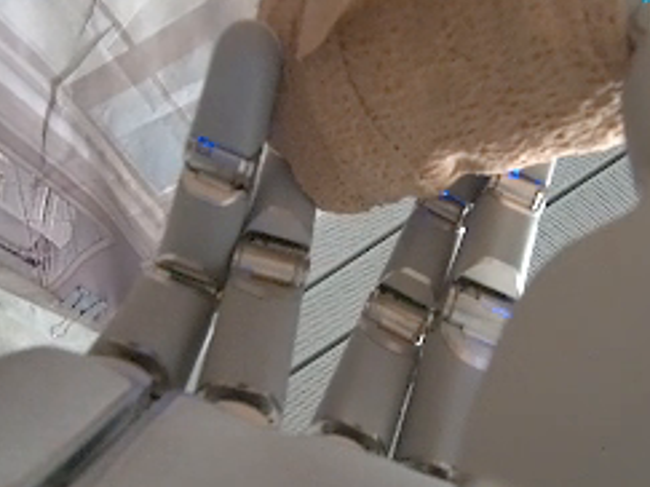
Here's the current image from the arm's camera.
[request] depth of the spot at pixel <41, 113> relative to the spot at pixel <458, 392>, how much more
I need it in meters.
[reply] 0.524
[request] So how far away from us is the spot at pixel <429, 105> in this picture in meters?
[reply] 0.108
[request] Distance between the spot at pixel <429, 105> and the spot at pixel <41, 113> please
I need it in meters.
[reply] 0.626
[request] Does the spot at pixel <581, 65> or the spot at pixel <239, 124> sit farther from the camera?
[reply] spot at pixel <239, 124>
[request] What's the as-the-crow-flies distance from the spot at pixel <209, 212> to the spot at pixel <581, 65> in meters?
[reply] 0.071
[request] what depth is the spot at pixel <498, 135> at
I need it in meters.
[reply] 0.106
